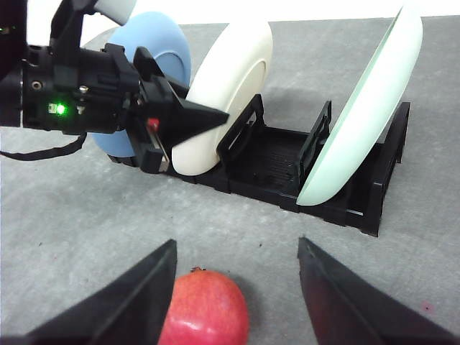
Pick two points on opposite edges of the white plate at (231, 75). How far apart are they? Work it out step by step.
Actual span ≈ 17.5 cm
Edges: (176, 171), (262, 22)
Span in pixels = √((262 − 176)² + (171 − 22)²) = 172 px
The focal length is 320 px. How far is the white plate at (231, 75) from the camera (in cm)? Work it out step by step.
Distance from the camera = focal length × actual span ÷ span in pixels = 320 × 17.5 ÷ 172 = 32.6 cm
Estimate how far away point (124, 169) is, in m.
0.498
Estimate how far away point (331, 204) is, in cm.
33.6
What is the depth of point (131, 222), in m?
0.419
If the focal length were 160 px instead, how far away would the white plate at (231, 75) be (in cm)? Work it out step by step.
Distance from the camera = focal length × actual span ÷ span in pixels = 160 × 17.5 ÷ 172 = 16.3 cm
